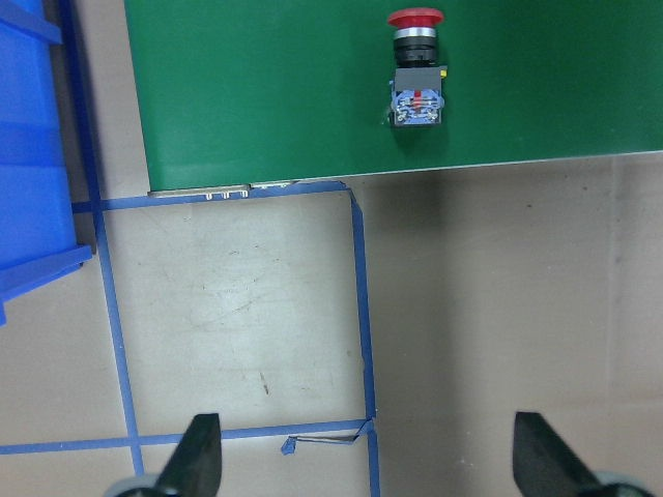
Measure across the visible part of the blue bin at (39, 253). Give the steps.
True size ≈ 21.3 cm
Edge pixels: (45, 22), (45, 283)
Size in pixels = 283 − 22 = 261 px
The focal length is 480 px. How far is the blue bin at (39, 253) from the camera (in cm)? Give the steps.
Distance = focal length × true size / size in pixels = 480 × 21.3 / 261 = 39.2 cm
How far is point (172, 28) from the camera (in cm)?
35.3
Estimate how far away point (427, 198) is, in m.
0.447
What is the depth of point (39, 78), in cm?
39.7
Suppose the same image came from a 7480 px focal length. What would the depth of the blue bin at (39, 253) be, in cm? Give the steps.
Distance = focal length × true size / size in pixels = 7480 × 21.3 / 261 = 610.4 cm
